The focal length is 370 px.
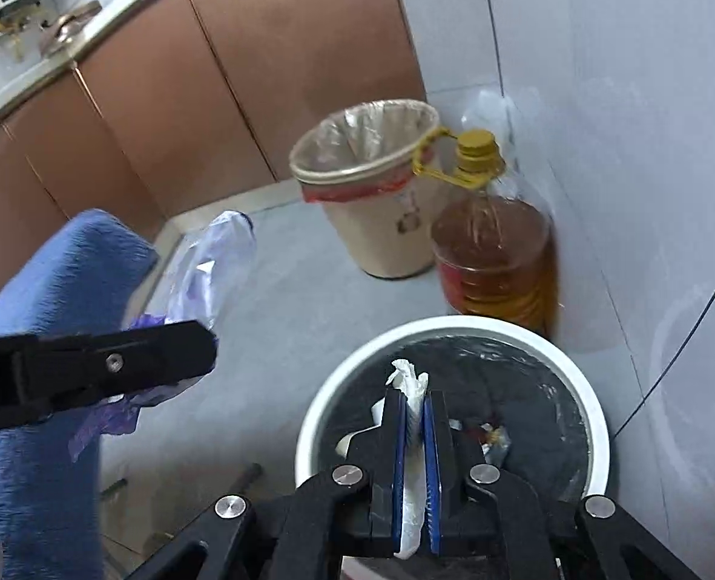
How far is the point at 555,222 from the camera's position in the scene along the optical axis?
0.405m

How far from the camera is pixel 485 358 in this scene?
0.332 m

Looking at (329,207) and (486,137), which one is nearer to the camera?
(486,137)

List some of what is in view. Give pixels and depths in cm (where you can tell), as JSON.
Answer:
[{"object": "clear liner", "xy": [362, 137]}, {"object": "large oil bottle", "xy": [494, 262], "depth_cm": 41.7}, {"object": "purple bag", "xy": [218, 256], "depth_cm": 15.3}, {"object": "white tissue", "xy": [410, 377]}]

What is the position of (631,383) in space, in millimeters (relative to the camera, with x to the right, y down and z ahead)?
(197, 68, 212)

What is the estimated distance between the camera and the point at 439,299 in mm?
690

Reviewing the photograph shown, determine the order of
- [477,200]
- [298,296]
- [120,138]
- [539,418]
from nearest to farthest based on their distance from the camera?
[539,418] < [477,200] < [298,296] < [120,138]

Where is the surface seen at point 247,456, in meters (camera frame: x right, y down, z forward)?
(-0.208, 0.296, 0.612)

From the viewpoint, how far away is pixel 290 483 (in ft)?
1.815

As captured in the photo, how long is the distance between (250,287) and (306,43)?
1.969ft

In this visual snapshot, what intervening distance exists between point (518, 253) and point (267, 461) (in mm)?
524

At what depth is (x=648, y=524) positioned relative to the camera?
0.161 metres

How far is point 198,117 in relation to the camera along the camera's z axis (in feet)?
2.873

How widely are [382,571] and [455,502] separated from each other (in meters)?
0.216

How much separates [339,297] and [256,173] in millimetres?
497

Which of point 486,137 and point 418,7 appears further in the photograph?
point 418,7

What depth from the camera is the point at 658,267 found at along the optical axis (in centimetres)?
16.1

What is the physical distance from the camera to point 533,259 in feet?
1.336
